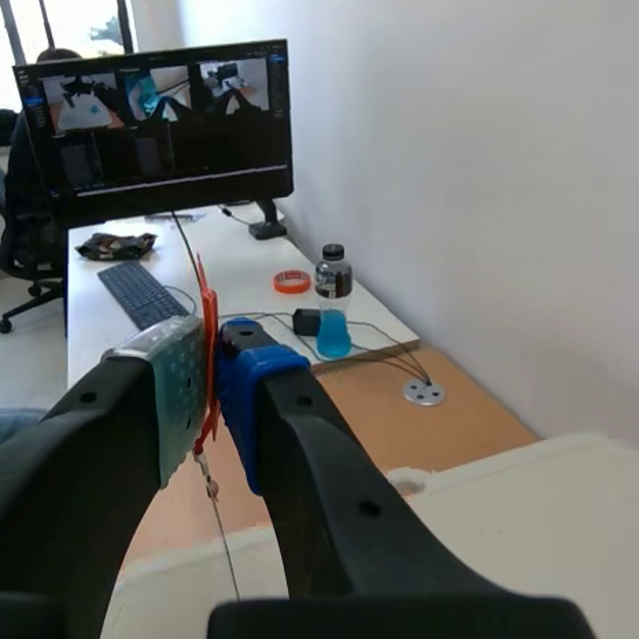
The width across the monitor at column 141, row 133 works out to one foot.
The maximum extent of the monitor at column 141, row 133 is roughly two feet.
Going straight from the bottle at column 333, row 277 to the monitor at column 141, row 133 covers two feet.
